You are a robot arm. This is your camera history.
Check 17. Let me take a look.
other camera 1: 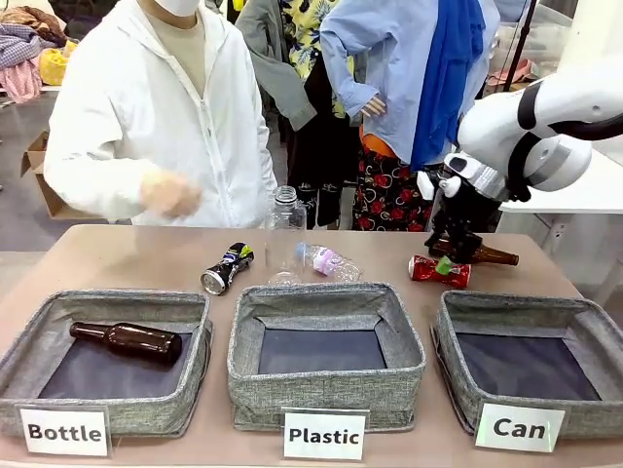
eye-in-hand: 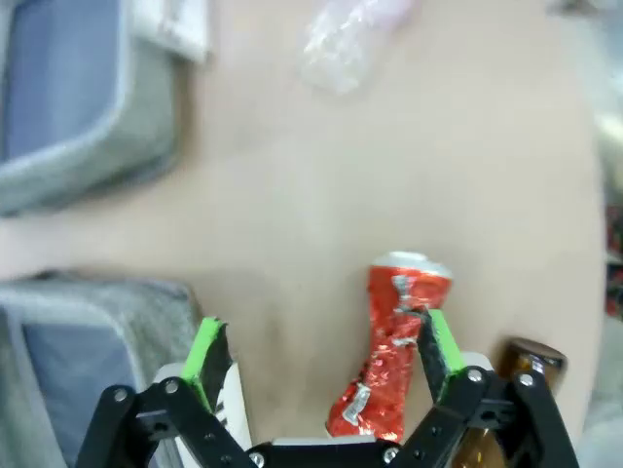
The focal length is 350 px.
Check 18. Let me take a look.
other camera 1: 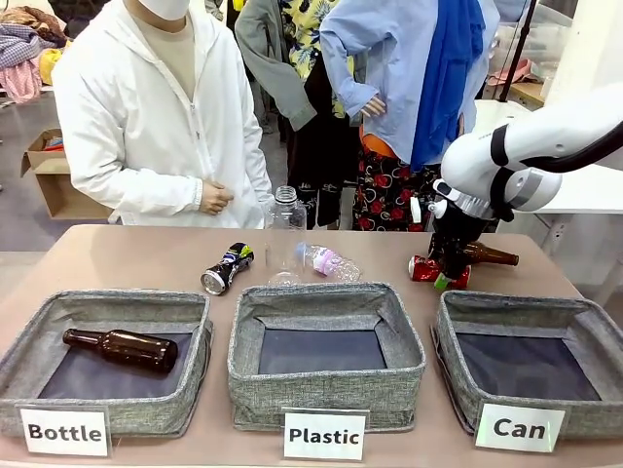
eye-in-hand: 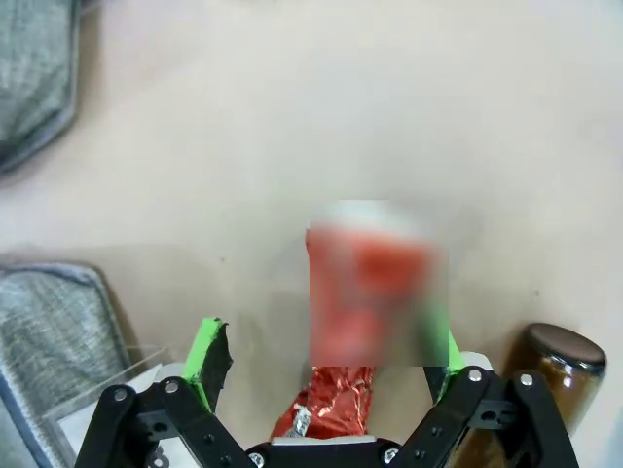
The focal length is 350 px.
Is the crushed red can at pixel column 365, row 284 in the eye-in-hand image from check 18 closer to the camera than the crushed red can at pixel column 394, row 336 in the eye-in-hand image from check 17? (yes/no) Yes.
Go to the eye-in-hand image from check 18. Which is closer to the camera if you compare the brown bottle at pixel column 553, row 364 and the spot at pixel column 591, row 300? The brown bottle at pixel column 553, row 364.
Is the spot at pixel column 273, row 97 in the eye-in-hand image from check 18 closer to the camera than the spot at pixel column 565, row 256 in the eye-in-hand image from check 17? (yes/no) Yes.
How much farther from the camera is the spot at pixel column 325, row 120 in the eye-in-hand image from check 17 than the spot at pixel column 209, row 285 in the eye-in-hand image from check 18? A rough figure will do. 56 mm.
